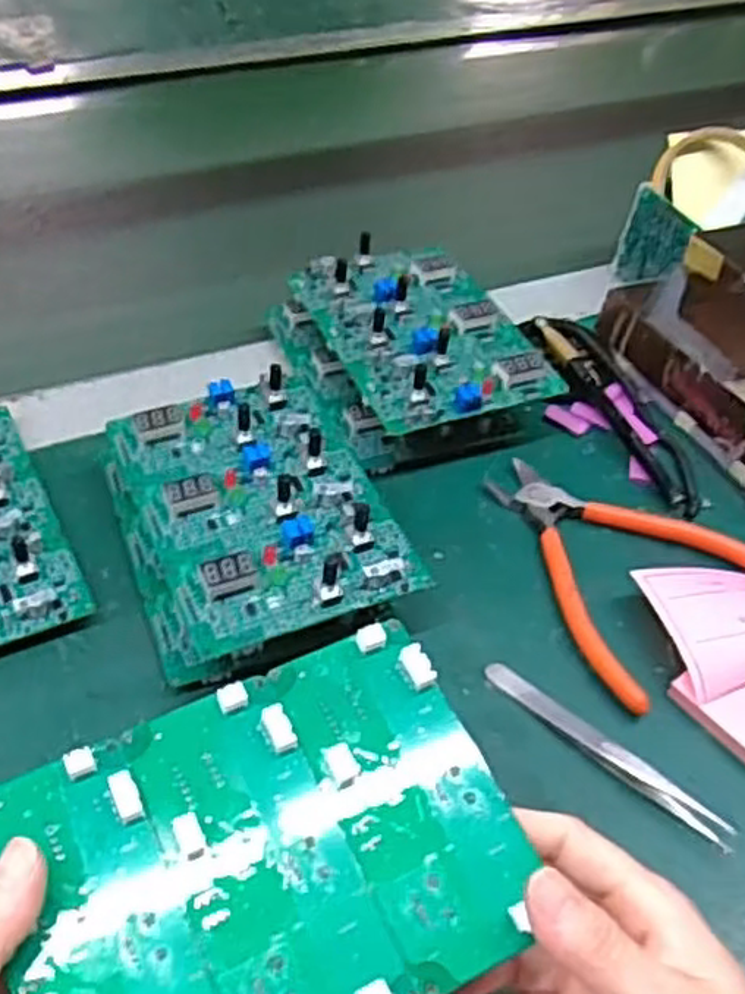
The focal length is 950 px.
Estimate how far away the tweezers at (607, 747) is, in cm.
39.5
